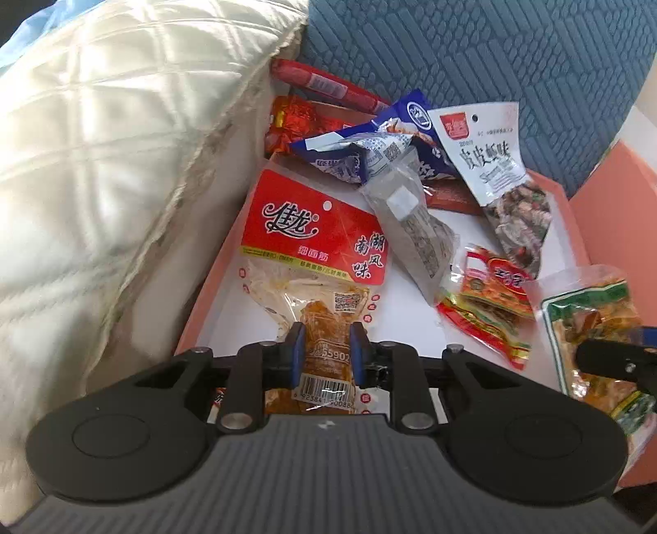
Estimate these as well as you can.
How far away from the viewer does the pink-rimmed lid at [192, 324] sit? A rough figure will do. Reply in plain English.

It's roughly 6 in from the lens.

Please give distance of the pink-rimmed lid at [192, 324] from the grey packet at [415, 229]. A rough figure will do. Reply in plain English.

Around 6 in.

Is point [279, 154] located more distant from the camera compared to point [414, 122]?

No.

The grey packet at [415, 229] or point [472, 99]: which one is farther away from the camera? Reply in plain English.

Point [472, 99] lies farther out.

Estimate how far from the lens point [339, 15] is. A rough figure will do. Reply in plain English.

I'd say 8 in.

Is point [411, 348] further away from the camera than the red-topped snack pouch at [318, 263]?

No.

